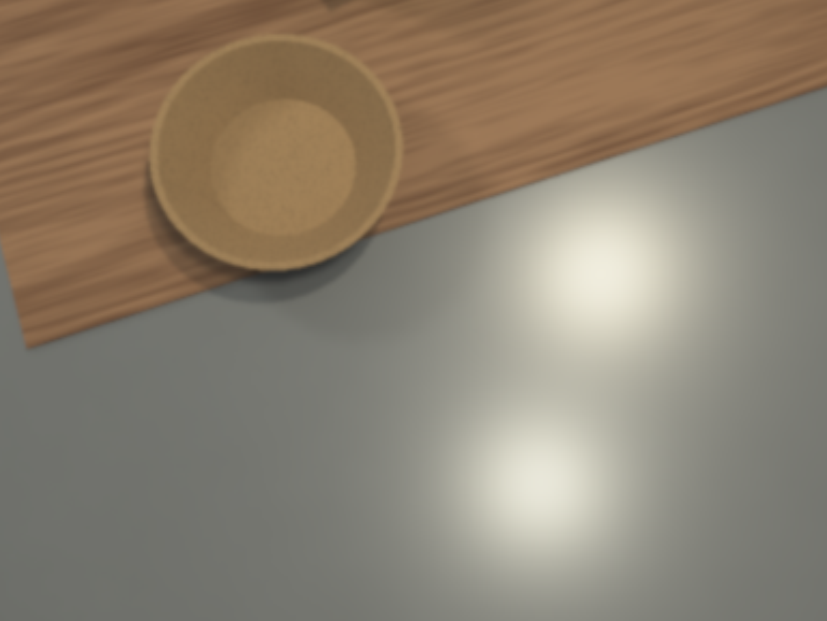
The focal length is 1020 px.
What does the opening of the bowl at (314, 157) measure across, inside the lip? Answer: 0.107 metres
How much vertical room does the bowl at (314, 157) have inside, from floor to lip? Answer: 0.024 metres
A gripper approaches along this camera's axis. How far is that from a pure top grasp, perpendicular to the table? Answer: 12°
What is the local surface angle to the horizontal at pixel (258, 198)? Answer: 0°
